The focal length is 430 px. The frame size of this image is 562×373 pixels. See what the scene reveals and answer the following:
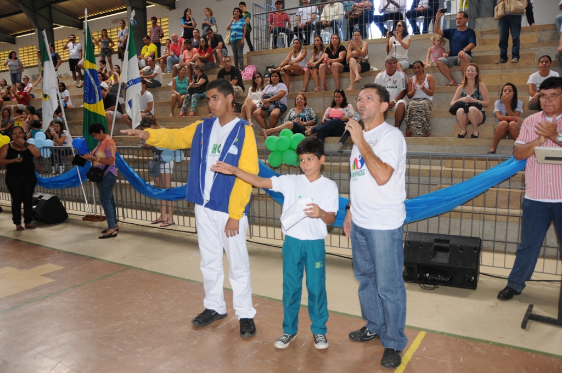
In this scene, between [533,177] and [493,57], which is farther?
[493,57]

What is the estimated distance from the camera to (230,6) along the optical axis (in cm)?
1759

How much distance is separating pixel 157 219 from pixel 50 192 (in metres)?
3.50

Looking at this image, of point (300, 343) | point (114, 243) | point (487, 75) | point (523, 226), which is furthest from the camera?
point (487, 75)

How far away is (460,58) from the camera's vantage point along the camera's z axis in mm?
8328

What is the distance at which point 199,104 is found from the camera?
37.9ft

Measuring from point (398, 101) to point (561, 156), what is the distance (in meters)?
4.97

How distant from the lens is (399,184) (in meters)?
2.93

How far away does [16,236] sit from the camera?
7.08 meters

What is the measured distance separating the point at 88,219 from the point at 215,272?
5250 mm

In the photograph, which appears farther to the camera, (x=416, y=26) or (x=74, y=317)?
(x=416, y=26)

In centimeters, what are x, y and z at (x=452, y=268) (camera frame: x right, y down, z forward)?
(178, 85, 441)

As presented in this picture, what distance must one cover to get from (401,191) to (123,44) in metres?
15.3

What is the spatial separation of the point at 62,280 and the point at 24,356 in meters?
1.76

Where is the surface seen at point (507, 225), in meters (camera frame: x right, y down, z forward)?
(2.81, 0.48, 5.27)

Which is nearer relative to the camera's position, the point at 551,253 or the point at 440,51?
the point at 551,253

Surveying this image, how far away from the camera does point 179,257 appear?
5.75m

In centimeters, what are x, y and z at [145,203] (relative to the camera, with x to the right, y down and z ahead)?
(-254, 32, 794)

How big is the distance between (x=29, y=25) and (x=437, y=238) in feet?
85.0

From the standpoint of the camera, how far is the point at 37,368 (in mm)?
3156

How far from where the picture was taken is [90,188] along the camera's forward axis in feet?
30.3

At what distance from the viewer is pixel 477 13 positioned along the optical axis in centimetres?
1172

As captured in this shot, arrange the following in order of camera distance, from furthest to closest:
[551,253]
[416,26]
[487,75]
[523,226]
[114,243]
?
1. [416,26]
2. [487,75]
3. [114,243]
4. [551,253]
5. [523,226]
